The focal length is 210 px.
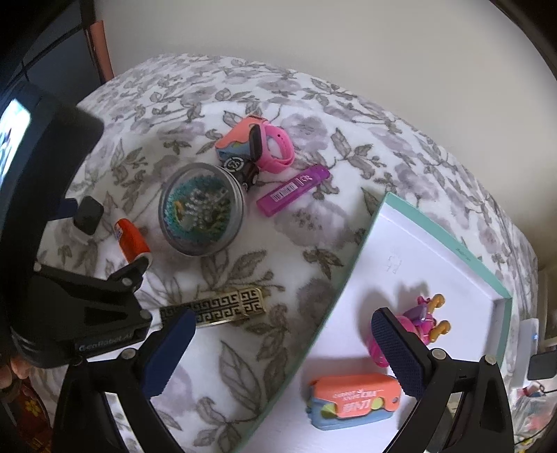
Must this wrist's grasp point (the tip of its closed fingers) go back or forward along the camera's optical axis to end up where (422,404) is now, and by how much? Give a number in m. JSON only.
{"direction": "back", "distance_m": 0.089}

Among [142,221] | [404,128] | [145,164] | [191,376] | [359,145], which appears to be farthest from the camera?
[404,128]

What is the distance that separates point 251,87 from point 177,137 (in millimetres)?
165

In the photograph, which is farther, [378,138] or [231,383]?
[378,138]

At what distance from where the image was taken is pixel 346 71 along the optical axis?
0.943ft

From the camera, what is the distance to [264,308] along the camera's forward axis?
0.145 m

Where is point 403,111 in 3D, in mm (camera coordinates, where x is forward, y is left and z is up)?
(285, -219, 241)

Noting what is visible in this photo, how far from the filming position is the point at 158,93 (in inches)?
11.16

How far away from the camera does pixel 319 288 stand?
0.168 metres

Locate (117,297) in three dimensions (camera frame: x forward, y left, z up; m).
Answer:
(0.093, 0.094, -0.030)

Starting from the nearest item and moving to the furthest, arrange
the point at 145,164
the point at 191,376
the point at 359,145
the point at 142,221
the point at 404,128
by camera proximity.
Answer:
1. the point at 191,376
2. the point at 142,221
3. the point at 145,164
4. the point at 359,145
5. the point at 404,128

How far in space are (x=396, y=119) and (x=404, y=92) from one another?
0.195 ft

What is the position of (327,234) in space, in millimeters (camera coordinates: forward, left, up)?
(188, -40, 10)

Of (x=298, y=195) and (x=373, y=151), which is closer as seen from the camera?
(x=298, y=195)

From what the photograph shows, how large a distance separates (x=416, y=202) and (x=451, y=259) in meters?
0.079

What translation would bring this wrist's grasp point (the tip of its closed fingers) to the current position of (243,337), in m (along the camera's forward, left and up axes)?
(0.020, 0.030, -0.032)

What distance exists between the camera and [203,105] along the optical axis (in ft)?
0.841

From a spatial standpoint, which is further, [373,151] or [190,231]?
[373,151]

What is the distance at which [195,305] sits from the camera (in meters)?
0.141

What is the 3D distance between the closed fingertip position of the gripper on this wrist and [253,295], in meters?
0.027

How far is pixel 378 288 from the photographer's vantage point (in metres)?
0.169

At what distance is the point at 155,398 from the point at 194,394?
38 mm

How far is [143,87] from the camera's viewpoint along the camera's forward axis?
0.302 meters

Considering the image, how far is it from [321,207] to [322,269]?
2.39 inches

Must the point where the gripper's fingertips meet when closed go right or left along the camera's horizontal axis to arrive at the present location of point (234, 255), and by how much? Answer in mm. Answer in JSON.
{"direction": "left", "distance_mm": 40}

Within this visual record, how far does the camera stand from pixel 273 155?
22.1 centimetres

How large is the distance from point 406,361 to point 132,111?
47.7 cm
